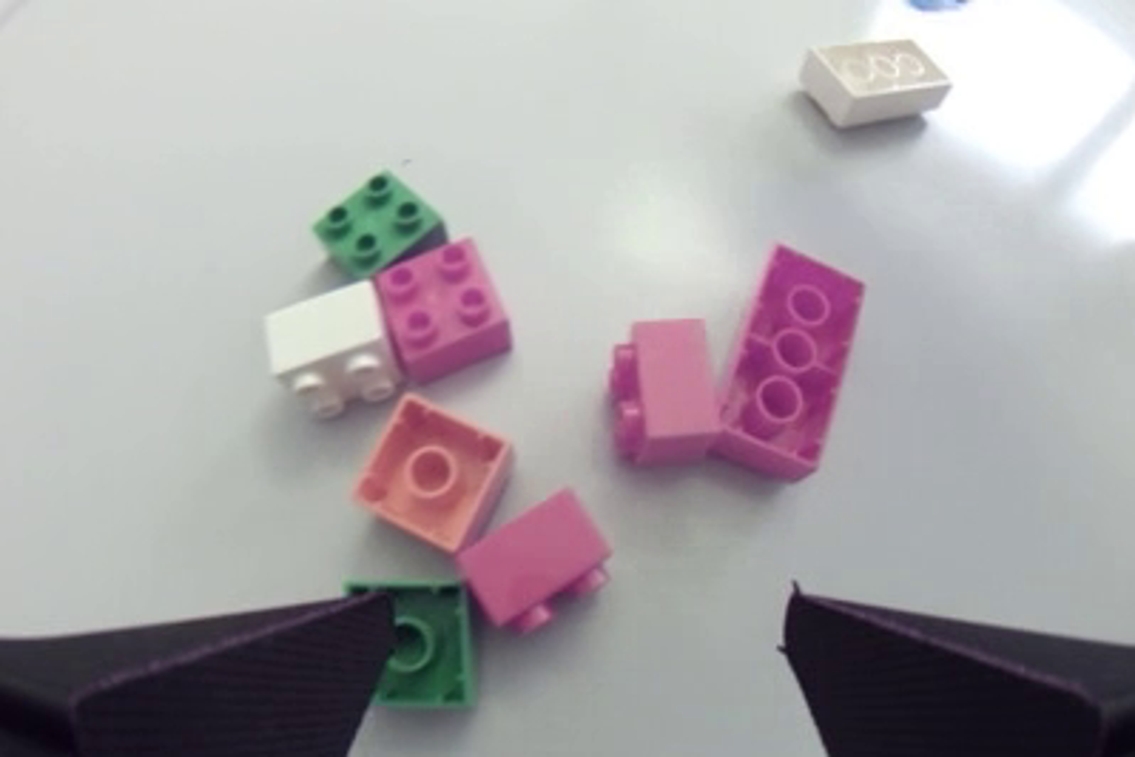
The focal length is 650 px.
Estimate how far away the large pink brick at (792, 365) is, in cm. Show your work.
Physical size ≈ 3.0 cm
Edges: (740, 351), (839, 378)
Apparent size = √((839 − 740)² + (378 − 351)²) = 103 px
Depth = focal length × physical size ÷ apparent size = 650 × 3.0 ÷ 103 = 18.9 cm
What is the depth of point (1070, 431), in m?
0.193
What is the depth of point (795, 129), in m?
0.225
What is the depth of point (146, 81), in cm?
23.1
